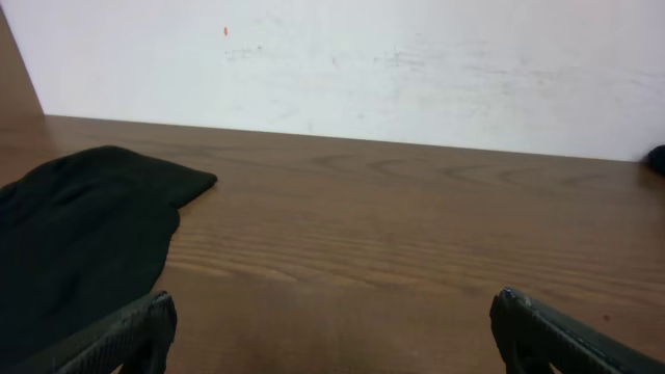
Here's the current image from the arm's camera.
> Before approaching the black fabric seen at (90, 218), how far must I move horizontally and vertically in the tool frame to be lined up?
26.7 centimeters left / 11.9 centimeters down.
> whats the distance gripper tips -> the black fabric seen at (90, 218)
~37.9 centimeters.
